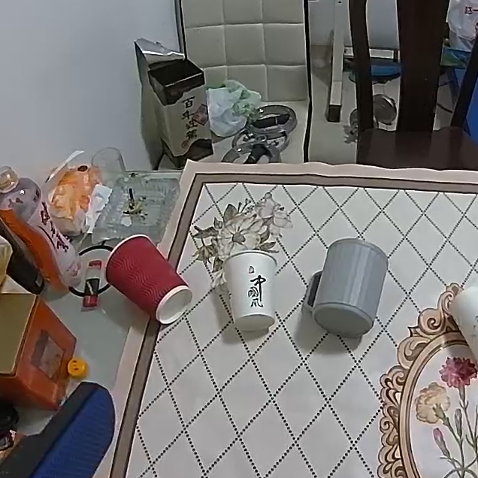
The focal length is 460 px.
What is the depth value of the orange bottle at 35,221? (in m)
Maybe 0.543 m.
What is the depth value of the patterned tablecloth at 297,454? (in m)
Maybe 0.502 m.
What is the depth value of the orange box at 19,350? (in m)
Maybe 0.465 m.
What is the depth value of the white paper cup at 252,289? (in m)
Maybe 0.576 m.
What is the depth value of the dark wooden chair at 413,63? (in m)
Maybe 1.224 m.
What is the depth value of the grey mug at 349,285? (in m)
Maybe 0.554 m.
